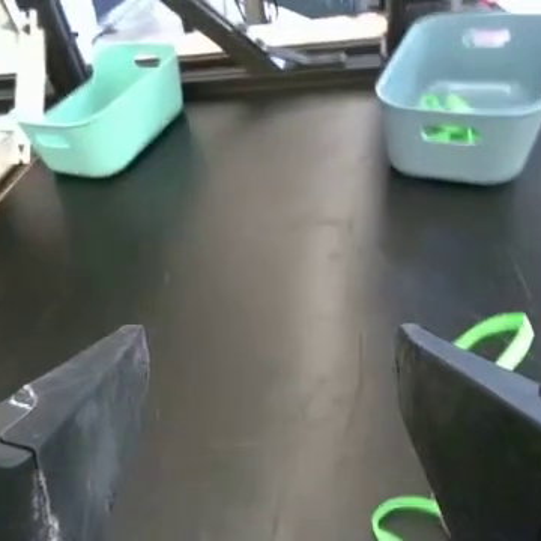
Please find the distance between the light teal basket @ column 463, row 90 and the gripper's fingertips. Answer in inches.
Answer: Approx. 15.4 inches
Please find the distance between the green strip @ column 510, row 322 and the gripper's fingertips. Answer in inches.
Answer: Approx. 7.5 inches
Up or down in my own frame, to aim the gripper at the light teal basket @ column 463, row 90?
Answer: Up
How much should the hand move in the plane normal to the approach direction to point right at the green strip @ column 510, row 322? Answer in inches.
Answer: 5.1 inches to the right and 2.2 inches down
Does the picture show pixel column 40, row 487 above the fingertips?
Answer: No
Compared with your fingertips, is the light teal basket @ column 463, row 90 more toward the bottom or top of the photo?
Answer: Top
